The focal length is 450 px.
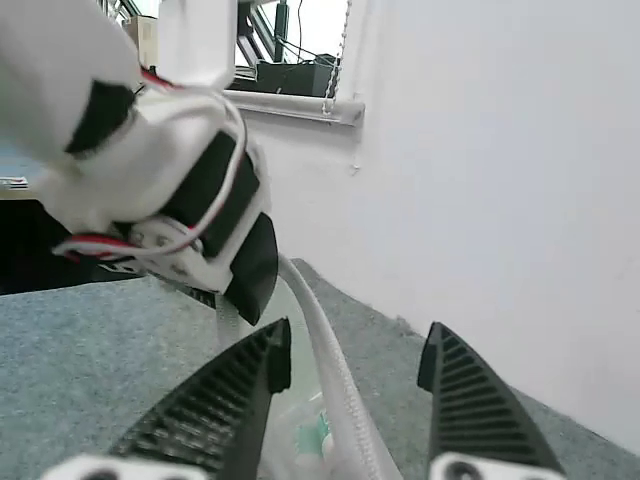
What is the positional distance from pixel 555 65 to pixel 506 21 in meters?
0.074

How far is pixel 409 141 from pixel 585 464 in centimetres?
37.5

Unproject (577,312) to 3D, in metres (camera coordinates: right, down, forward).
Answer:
(0.228, 0.066, 0.416)

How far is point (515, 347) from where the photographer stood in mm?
464

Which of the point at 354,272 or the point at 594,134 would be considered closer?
the point at 594,134

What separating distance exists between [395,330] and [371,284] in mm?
92

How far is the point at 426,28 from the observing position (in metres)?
0.534

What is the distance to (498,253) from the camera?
47.3 cm

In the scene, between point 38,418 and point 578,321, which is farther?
point 578,321

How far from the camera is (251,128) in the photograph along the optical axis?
828 millimetres

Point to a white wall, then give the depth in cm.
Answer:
[500, 200], 47.1 cm

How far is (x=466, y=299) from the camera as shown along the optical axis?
1.649 ft

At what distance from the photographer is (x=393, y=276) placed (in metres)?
0.582

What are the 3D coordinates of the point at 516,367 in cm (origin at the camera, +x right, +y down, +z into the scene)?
(19.2, 13.0, 46.4)

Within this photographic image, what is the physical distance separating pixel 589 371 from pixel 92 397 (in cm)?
42.3

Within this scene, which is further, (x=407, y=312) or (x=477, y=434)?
(x=407, y=312)

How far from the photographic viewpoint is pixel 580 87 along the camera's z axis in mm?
415

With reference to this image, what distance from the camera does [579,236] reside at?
1.356ft
